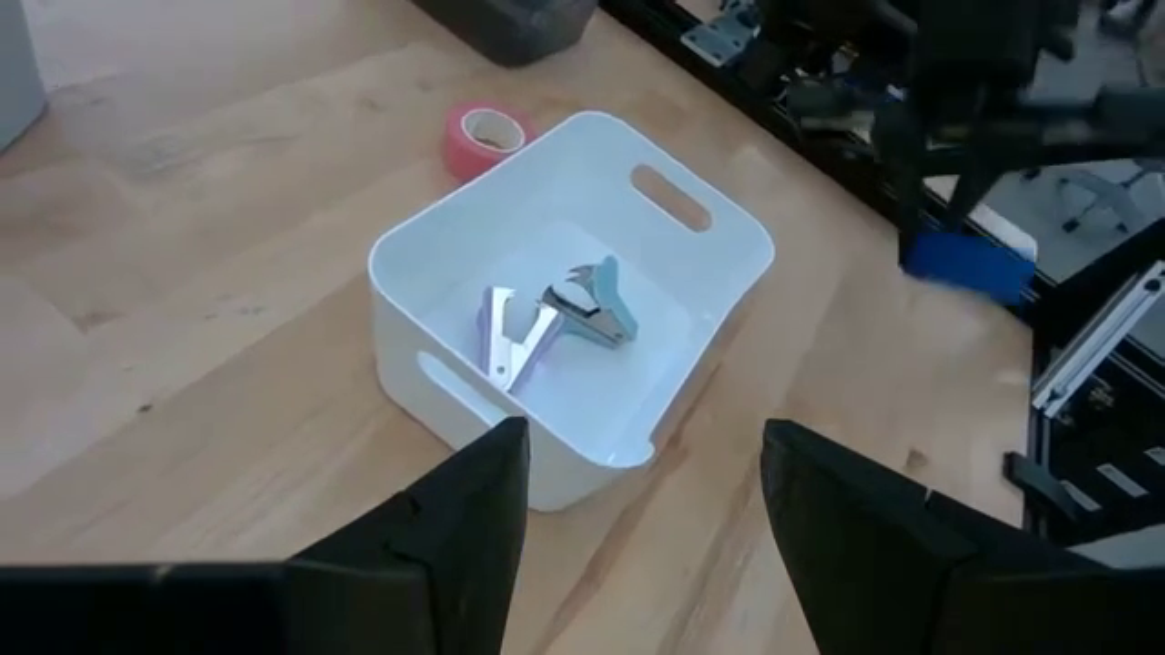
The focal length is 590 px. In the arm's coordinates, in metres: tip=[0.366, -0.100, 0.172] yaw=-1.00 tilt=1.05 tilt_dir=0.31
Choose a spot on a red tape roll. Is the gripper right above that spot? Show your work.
Red tape roll: pixel (486, 130)
Spot straight below the gripper: (434, 619)
Gap right in the picture ≈ -0.015 m, ignoring height (the point only appears right of the landing spot because of the viewpoint)
Gap up in the picture ≈ 0.303 m
Picture right, in the arm's axes = (cos(yaw), sin(yaw)) = (cos(-1.00), sin(-1.00)) = (0.540, -0.841)
Picture up, in the arm's axes = (-sin(yaw), cos(yaw)) = (0.841, 0.540)
Move = gap right × picture right + gap up × picture up = -0.015 × (0.540, -0.841) + 0.303 × (0.841, 0.540) = (0.247, 0.176) m
New position = tip + move = (0.366, -0.100) + (0.247, 0.176) = (0.613, 0.076) m
Distance to move = √(0.247² + 0.176²) = 0.303 m
Lined up (within 0.02 m)? 0.303 ≥ 0.02, so no
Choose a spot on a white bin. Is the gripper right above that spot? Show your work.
White bin: pixel (552, 211)
Spot straight below the gripper: (434, 619)
Gap right in the picture ≈ 0.035 m
Gap up in the picture ≈ 0.242 m
Picture right, in the arm's axes = (cos(yaw), sin(yaw)) = (cos(-1.00), sin(-1.00)) = (0.540, -0.841)
Picture up, in the arm's axes = (-sin(yaw), cos(yaw)) = (0.841, 0.540)
Move = gap right × picture right + gap up × picture up = 0.035 × (0.540, -0.841) + 0.242 × (0.841, 0.540) = (0.222, 0.101) m
New position = tip + move = (0.366, -0.100) + (0.222, 0.101) = (0.588, 0.001) m
Distance to move = √(0.222² + 0.101²) = 0.244 m
Lined up (within 0.02 m)? 0.244 ≥ 0.02, so no
